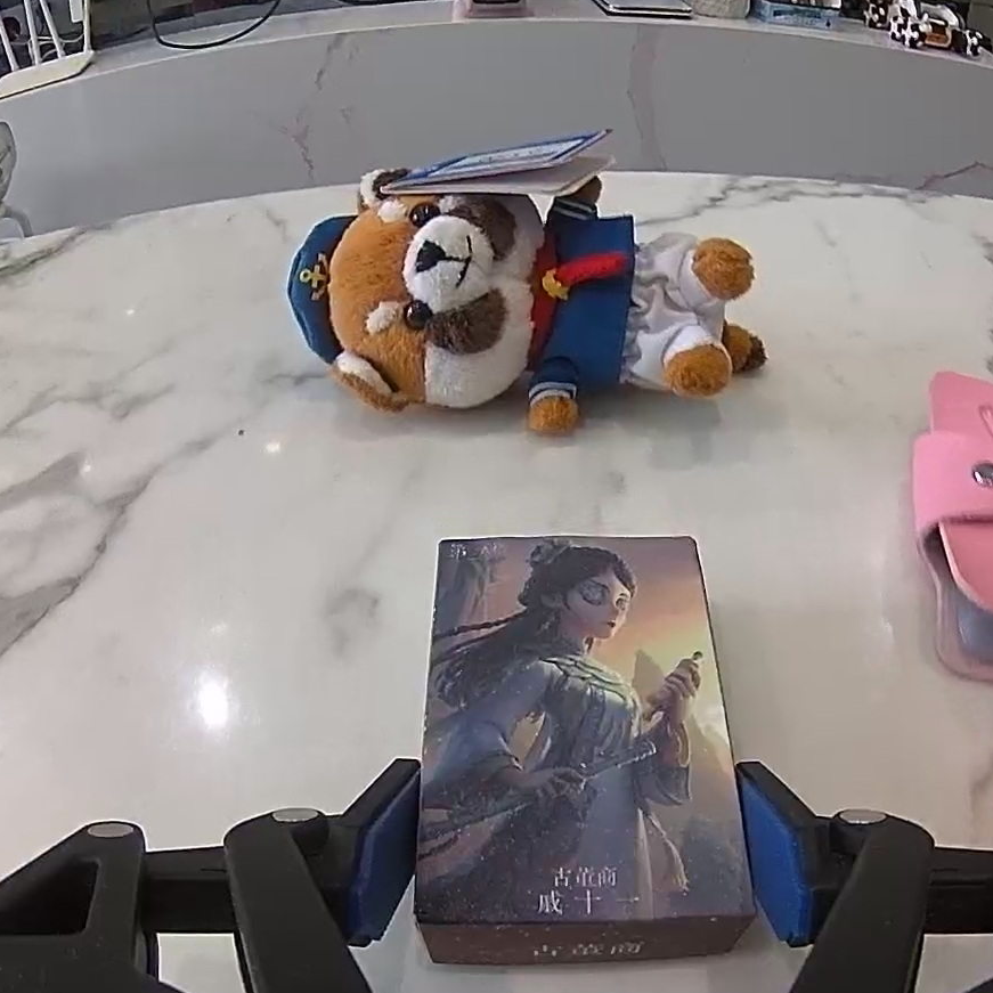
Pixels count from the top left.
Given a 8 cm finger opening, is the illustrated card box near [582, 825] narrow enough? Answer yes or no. yes
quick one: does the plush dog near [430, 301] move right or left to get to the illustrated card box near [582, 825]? right
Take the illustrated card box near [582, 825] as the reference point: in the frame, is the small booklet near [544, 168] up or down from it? up
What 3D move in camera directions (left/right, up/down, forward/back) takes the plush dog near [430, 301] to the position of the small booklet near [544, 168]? right 3.0 cm, up 3.2 cm, back 1.2 cm
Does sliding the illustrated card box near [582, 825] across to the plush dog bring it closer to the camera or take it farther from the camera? farther
